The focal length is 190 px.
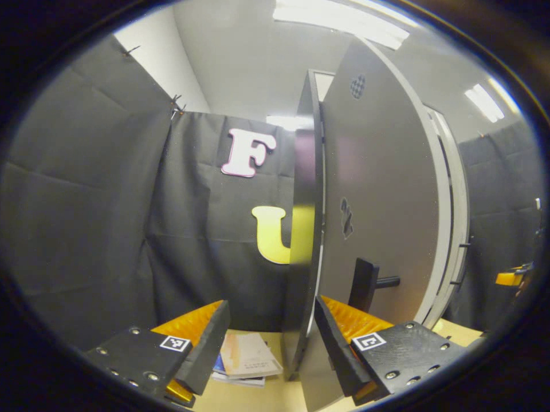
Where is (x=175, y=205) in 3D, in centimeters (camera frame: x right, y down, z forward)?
(-46.7, -0.7, 76.7)

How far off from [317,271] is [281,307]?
1.970 feet

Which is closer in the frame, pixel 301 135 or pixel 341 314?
pixel 341 314

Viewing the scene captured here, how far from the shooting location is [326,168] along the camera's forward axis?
0.361 metres

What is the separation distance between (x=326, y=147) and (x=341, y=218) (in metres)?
0.186

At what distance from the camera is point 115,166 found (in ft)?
1.677

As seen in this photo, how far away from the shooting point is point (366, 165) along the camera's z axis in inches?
8.40

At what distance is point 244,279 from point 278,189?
0.553 m

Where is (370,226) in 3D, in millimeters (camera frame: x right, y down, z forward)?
(115, 28, 196)

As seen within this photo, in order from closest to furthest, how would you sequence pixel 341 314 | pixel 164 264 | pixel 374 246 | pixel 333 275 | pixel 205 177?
pixel 341 314 → pixel 374 246 → pixel 333 275 → pixel 164 264 → pixel 205 177

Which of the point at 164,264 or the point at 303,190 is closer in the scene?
the point at 303,190

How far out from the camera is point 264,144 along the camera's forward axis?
1.045m

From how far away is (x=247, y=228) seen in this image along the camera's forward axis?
2.807 feet

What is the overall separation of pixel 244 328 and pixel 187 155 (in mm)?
1061

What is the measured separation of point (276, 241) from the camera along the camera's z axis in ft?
2.780

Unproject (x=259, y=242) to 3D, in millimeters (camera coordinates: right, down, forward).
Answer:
(-69, 194, 828)

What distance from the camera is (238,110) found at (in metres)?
2.544

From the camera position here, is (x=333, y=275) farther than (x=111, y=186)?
No

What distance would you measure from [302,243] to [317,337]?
0.844 ft

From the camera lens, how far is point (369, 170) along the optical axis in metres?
0.206

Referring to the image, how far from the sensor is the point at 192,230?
76.6 centimetres

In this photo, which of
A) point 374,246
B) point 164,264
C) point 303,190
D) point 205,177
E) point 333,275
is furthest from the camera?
point 205,177

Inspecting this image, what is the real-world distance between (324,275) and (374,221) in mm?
184
